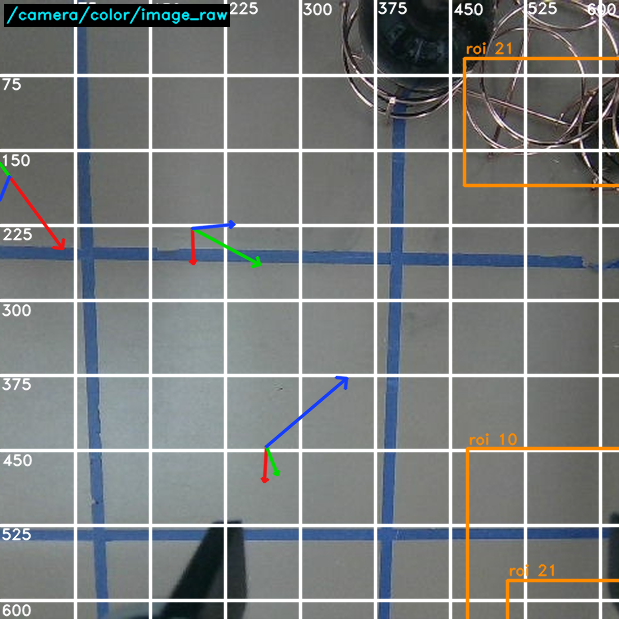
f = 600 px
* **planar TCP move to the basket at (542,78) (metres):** right by 0.11 and up by 0.21
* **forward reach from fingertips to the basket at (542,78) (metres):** 0.32
